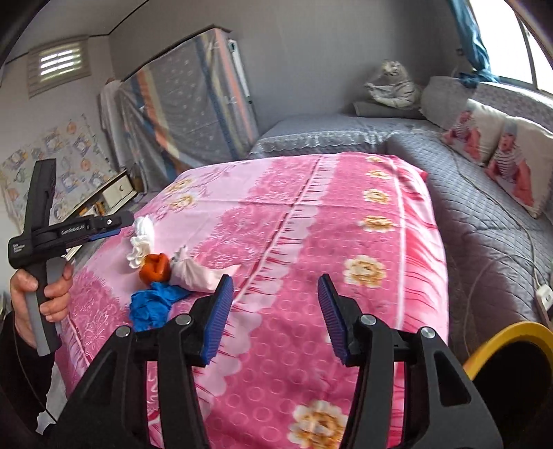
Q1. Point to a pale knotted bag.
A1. (197,272)

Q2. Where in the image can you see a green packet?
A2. Not in this picture.

